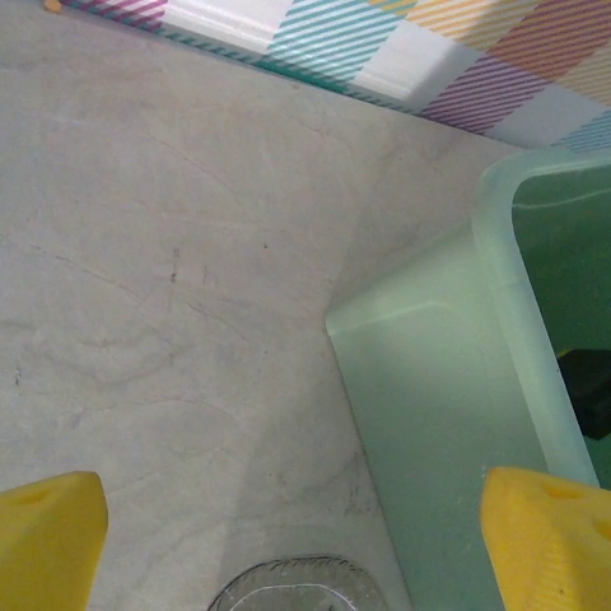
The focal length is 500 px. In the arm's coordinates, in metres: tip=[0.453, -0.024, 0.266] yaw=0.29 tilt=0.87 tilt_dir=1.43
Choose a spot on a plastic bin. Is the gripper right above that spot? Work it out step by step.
Plastic bin: at (577, 253)
Where the gripper would land: (111, 478)
Gap right in the picture ≈ 0.349 m
Gap up in the picture ≈ 0.178 m
Picture right, in the arm's axes = (cos(yaw), sin(yaw)) = (cos(0.29), sin(0.29)) = (0.958, 0.286)
Picture up, in the arm's axes = (-sin(yaw), cos(yaw)) = (-0.286, 0.958)
Move = gap right · picture right + gap up · picture up = 0.349 · (0.958, 0.286) + 0.178 · (-0.286, 0.958) = (0.283, 0.270) m
Target = tip + move = (0.453, -0.024) + (0.283, 0.270) = (0.736, 0.246) m
Length of the move = √(0.283² + 0.270²) = 0.391 m
Lined up (within 0.02 m)? 0.391 ≥ 0.02, so no
